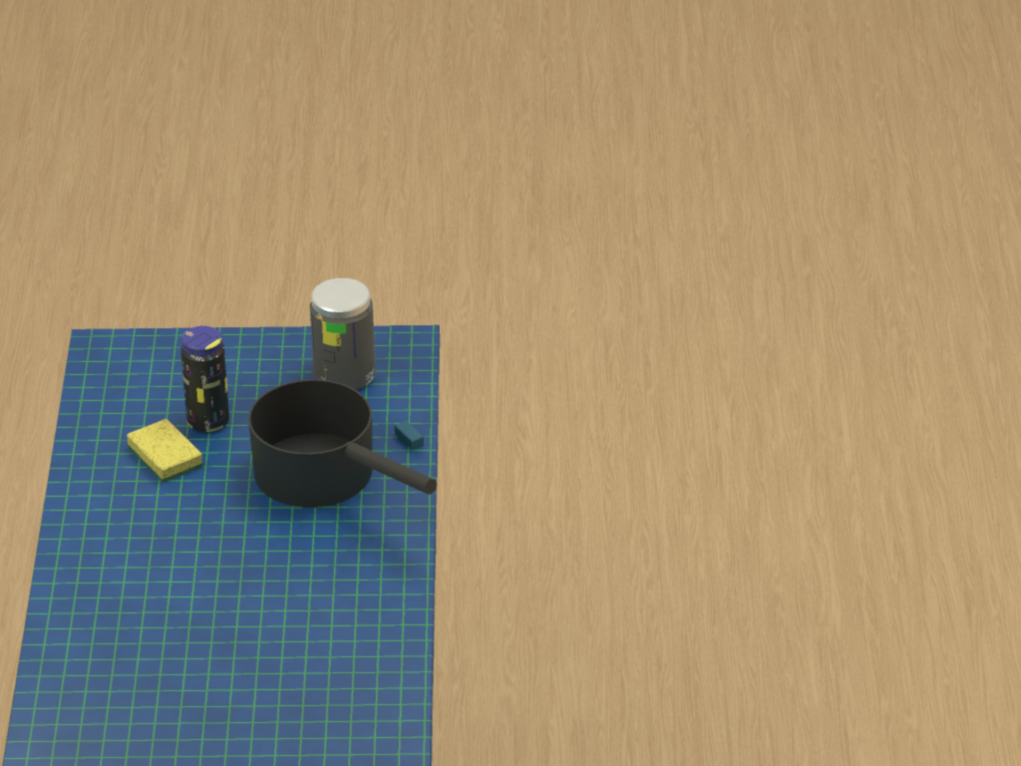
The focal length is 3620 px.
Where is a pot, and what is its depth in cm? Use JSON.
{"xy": [318, 445], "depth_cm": 506.1}
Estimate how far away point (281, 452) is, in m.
4.905
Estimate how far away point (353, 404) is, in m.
5.025
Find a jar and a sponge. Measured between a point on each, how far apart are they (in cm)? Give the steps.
Jar: at (343, 332), depth ≈ 509.8 cm
Sponge: at (165, 450), depth ≈ 502.2 cm
Gap in the image plane ≈ 29.5 cm
Depth gap = 509.8 − 502.2 = 7.6 cm
Straight-line distance = √(gap in the image plane² + depth gap²) = √(29.5² + 7.6²) = 30.5 cm
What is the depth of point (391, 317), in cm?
670.8
